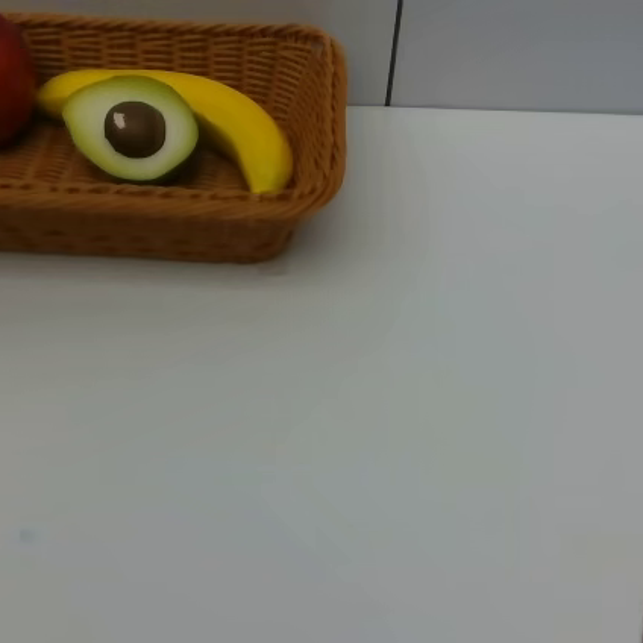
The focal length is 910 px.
Q: The gripper must shift which way to line up with the tan basket @ (79, 226), left or right?
[A] left [B] right
A: A
Q: What's the approach-axis offset to the tan basket @ (79, 226) from the fingertips?
[A] 0.071m [B] 0.412m [C] 0.229m [D] 0.128m
A: B
